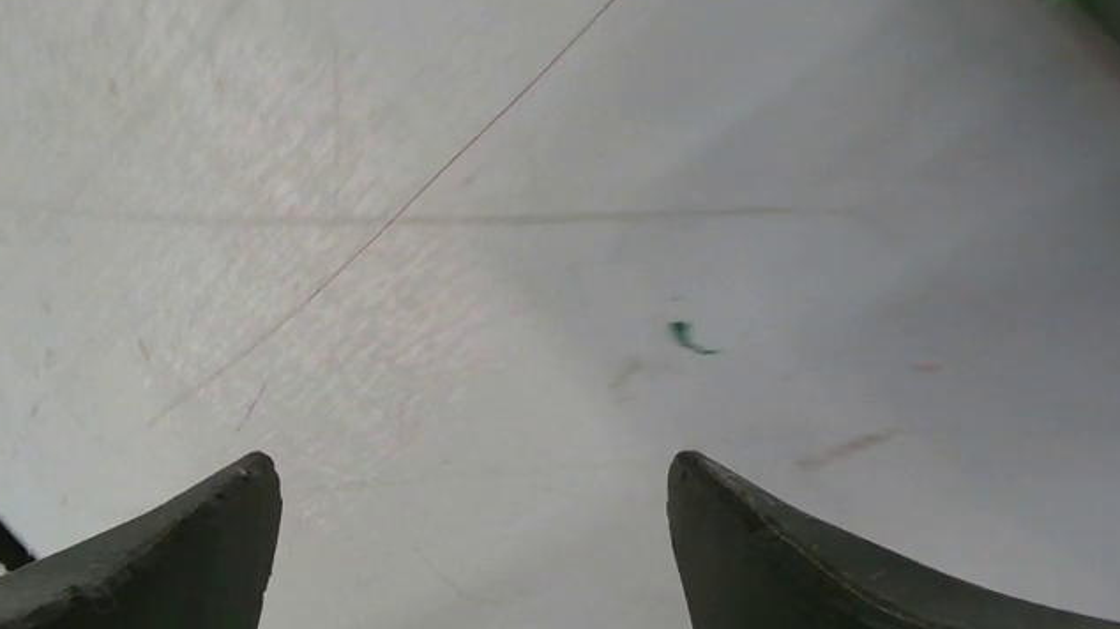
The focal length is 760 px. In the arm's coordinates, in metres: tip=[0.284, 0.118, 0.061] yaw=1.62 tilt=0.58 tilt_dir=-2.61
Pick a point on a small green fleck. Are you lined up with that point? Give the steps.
Small green fleck: pixel (682, 329)
Going straight down, the gripper lands at: (533, 368)
Offset right in the image ≈ 0.037 m
Offset up in the image ≈ 0.014 m
Image right, in the arm's axes = (cos(yaw), sin(yaw)) = (cos(1.62), sin(1.62)) = (-0.049, 0.999)
Image up, in the arm's axes = (-sin(yaw), cos(yaw)) = (-0.999, -0.049)
Move = offset right × image right + offset up × image up = 0.037 × (-0.049, 0.999) + 0.014 × (-0.999, -0.049) = (-0.016, 0.036) m
New position = tip + move = (0.284, 0.118) + (-0.016, 0.036) = (0.268, 0.154) m
Distance to move = √((-0.016)² + 0.036²) = 0.039 m
Lined up (within 0.02 m)? 0.039 ≥ 0.02, so no
